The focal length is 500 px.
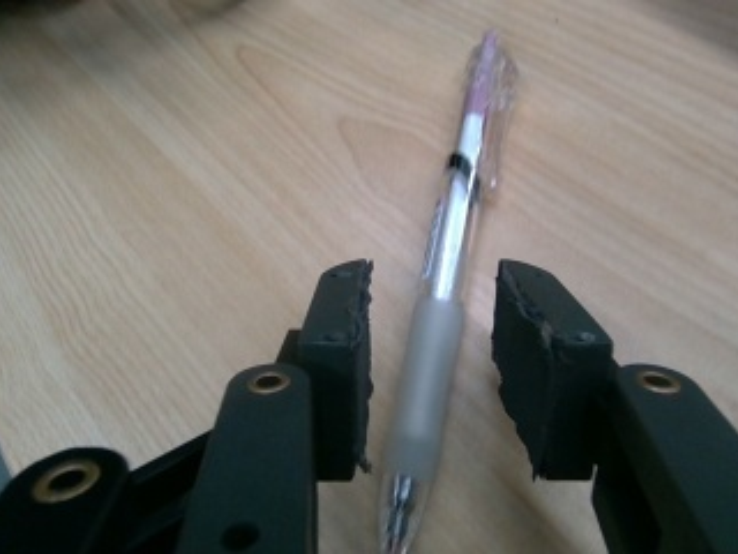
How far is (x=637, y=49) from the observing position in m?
0.151

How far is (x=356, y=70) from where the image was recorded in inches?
6.69

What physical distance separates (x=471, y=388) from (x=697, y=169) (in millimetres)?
85

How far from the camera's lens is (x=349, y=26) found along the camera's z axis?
0.181m

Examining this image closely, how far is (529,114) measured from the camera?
0.483 feet

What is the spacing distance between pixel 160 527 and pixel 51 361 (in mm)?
99

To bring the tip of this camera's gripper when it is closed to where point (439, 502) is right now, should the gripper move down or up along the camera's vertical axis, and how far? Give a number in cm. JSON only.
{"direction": "down", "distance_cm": 3.9}

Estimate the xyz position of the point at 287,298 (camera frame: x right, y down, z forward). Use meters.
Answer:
(-0.022, 0.006, 0.134)

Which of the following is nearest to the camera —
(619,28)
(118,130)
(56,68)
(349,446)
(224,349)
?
(349,446)

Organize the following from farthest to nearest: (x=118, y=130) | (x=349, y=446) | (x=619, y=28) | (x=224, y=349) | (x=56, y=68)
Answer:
(x=56, y=68) → (x=118, y=130) → (x=619, y=28) → (x=224, y=349) → (x=349, y=446)

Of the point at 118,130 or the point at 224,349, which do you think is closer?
the point at 224,349

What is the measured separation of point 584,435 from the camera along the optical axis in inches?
2.88

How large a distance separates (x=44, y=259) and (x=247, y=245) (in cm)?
6.6

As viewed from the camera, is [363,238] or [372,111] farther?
[372,111]

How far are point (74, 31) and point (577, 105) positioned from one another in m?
0.204

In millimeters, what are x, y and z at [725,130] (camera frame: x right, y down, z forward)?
(98, -40, 132)

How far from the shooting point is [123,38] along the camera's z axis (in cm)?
20.5

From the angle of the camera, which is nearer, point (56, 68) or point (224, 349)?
point (224, 349)

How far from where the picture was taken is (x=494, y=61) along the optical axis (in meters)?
0.148

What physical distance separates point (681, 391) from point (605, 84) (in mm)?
113

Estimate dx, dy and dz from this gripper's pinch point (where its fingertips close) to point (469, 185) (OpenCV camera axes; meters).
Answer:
(0.012, -0.032, 0.017)

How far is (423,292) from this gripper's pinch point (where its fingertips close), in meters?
0.008

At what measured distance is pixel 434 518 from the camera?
0.337 feet

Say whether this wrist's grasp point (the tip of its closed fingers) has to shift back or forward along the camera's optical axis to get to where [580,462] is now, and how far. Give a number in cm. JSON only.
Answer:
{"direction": "back", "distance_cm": 3.7}

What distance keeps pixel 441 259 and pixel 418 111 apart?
0.060 metres

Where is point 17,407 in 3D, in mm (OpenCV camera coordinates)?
(-92, 34, 135)

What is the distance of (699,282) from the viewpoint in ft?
0.375
